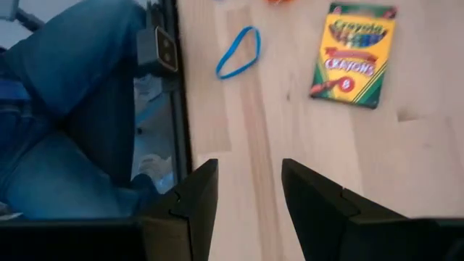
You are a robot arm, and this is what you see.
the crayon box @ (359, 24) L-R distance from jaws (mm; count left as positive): -133
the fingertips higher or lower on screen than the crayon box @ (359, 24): lower
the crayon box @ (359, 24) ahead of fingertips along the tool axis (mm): 190
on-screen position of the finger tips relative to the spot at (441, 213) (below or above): above
